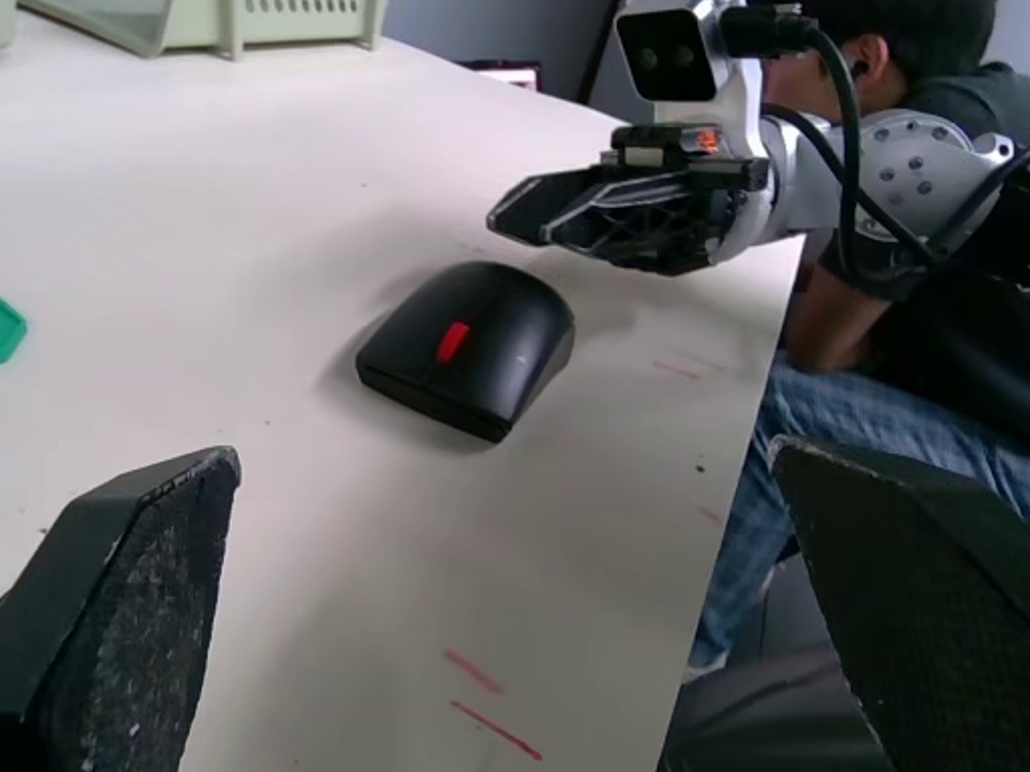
1. Determine whether the mouse @ x=468, y=349 is wider than 3 centimetres.
a) Yes
b) No
a)
2. How far does the mouse @ x=468, y=349 lie from the point of view of this shot?
a) 26 centimetres
b) 55 centimetres
a)
